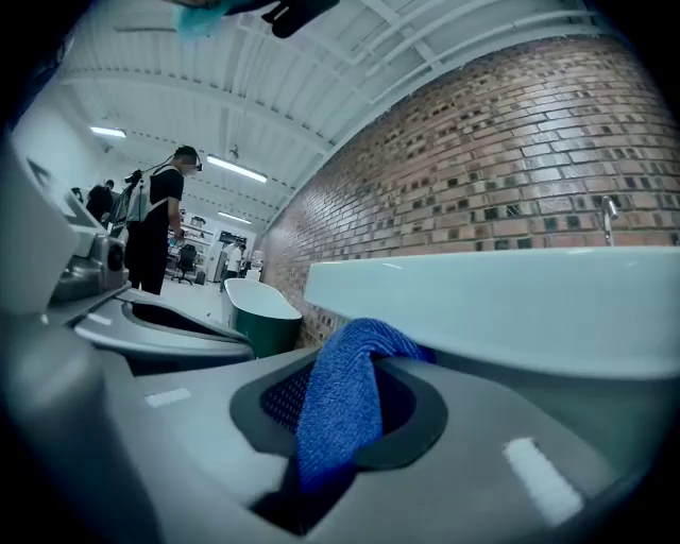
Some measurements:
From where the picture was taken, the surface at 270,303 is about 162.5 centimetres away.
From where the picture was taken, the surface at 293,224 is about 242.8 centimetres away.
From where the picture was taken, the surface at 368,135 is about 124.4 centimetres away.
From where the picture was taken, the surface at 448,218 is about 54.9 centimetres away.
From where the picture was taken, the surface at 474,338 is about 5.3 centimetres away.
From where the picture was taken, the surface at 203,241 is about 425.1 centimetres away.
